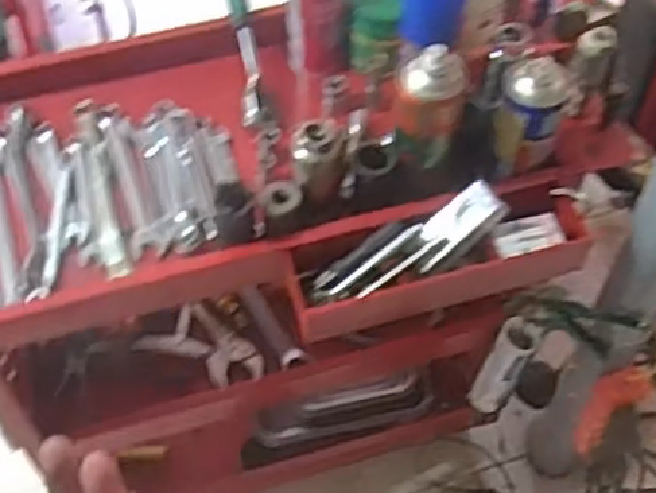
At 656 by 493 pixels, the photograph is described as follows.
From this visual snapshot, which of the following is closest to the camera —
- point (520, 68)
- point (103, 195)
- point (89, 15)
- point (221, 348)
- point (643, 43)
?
point (520, 68)

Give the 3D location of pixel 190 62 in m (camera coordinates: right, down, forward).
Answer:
(-0.161, -0.215, 1.049)

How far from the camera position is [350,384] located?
1433 millimetres

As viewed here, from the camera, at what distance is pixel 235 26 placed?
3.360 ft

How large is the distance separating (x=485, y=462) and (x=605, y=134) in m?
0.649

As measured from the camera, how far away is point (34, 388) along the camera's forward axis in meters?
1.147

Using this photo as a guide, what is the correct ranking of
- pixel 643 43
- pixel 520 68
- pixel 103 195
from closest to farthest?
1. pixel 520 68
2. pixel 103 195
3. pixel 643 43

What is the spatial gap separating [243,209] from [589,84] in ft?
1.256

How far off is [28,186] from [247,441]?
1.945ft

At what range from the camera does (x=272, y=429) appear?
1415 mm

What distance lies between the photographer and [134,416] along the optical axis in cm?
126.6

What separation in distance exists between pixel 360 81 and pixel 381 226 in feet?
0.715

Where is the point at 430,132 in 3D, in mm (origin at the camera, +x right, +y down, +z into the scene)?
(98, -109, 864)

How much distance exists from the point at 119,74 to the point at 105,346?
1.178 feet

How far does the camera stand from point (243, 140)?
1016 mm

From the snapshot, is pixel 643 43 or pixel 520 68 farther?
pixel 643 43

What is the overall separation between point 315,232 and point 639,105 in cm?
75.8

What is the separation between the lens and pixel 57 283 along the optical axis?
90.6cm

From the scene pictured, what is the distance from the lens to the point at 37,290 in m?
0.896

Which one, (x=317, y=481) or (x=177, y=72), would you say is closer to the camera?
(x=177, y=72)

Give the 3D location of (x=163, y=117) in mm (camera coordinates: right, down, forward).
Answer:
(-188, -147, 1028)

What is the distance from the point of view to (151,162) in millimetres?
994

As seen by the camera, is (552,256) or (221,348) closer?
(552,256)
